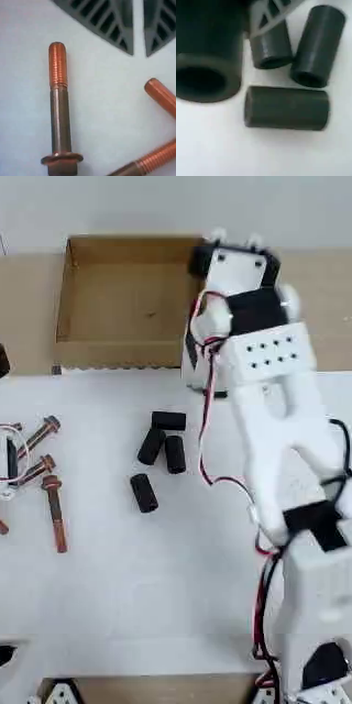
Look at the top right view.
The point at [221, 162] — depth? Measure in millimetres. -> Roughly 237 mm from the viewpoint.
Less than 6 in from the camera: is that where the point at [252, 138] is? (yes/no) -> No.
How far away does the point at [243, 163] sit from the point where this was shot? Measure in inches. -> Its depth is about 9.3 in.
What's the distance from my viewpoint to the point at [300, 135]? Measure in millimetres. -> It's roughly 227 mm from the lens.
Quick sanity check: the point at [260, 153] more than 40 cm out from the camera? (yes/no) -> No.
